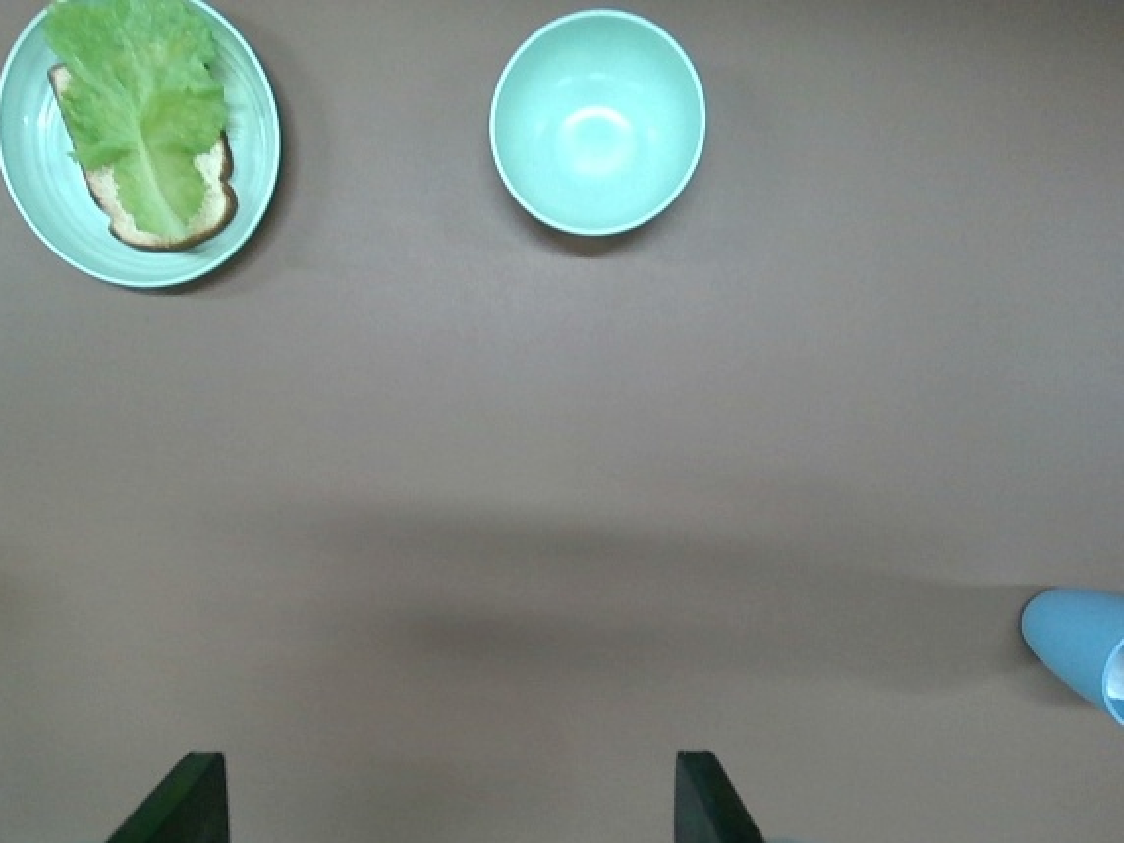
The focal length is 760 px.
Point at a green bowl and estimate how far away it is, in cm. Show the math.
Position in the image: (598, 109)
Endpoints: (490, 122), (704, 122)
Size in pixels = 704 - 490 = 214 px
True size ~ 13.7 cm
Depth = focal length * true size / size in pixels = 760 * 13.7 / 214 = 48.7 cm
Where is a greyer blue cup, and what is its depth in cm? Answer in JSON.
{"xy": [1073, 627], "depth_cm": 50.6}
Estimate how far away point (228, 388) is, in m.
0.571
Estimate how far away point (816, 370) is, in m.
0.546
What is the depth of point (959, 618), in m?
0.568
